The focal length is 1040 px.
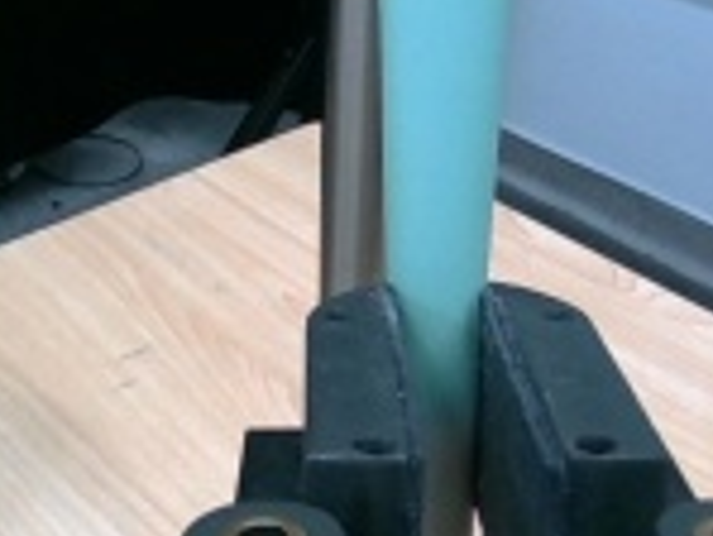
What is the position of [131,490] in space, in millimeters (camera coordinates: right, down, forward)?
(-109, 108, 501)

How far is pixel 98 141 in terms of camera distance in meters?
2.036

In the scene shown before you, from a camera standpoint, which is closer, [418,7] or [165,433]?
[418,7]

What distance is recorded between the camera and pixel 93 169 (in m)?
1.946

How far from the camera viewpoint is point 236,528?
70 millimetres

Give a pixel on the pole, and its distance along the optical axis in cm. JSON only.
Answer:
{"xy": [356, 21], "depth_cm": 19.2}

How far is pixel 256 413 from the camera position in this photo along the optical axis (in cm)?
54.8

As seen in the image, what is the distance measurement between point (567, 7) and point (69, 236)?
4.207ft

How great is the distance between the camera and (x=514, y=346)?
9.4 centimetres

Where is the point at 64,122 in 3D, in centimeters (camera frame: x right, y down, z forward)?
(-51.4, -25.7, 183.8)

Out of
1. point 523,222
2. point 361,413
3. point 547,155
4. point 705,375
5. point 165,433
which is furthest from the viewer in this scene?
point 547,155

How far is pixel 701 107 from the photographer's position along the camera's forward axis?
164.6cm

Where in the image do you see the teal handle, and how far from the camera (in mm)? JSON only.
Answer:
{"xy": [447, 21], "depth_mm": 87}

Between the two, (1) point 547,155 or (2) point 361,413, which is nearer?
(2) point 361,413

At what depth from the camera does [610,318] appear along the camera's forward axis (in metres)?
0.625

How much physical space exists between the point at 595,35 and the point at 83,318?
1.326 m

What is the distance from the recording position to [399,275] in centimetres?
10.0

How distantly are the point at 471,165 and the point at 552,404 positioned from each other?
0.078 feet

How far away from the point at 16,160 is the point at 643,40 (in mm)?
1071
